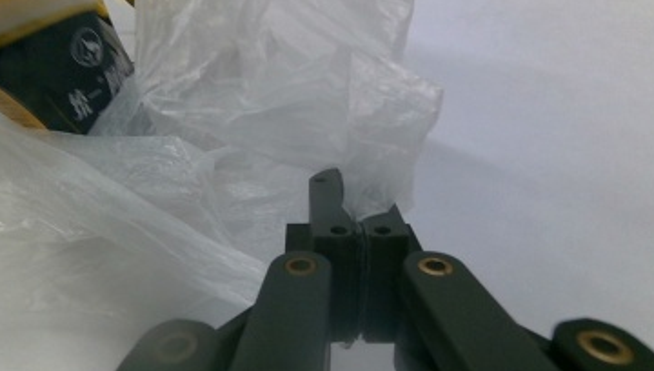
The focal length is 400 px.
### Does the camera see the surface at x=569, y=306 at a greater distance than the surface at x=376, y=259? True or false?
True.

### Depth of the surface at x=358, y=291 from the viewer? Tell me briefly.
The depth is 8.4 centimeters.

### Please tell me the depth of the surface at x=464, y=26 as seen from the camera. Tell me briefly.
It's about 27.5 centimeters away.

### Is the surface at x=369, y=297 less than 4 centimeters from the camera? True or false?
False.

